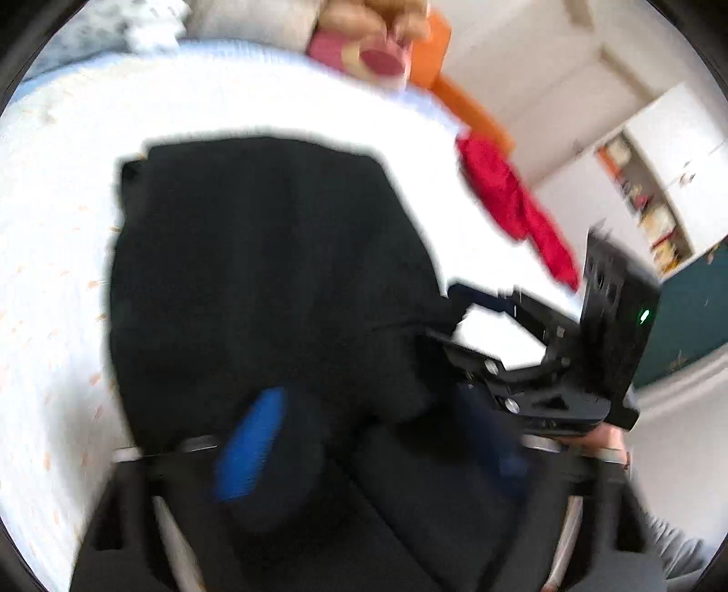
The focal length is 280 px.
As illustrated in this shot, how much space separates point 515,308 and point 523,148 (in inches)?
96.00

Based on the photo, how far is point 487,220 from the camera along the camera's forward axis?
444 millimetres

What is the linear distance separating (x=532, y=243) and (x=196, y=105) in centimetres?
66.2

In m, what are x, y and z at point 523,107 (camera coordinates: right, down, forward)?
(1.337, -1.746, 1.586)

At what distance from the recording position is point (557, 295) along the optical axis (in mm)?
543

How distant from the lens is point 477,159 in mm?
504

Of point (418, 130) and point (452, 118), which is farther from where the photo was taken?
point (452, 118)

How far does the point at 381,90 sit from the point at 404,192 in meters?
0.57

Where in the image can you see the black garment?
(273,255)

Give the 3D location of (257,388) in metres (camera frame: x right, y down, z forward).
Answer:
(-0.055, 0.037, 0.129)

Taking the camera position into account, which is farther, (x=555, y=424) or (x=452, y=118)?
(x=452, y=118)

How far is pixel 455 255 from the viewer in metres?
0.32

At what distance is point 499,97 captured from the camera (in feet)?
4.98

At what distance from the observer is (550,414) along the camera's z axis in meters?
0.10

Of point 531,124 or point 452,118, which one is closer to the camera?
point 452,118

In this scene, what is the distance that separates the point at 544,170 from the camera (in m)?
1.71

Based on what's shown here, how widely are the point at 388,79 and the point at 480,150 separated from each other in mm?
328

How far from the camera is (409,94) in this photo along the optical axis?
733mm
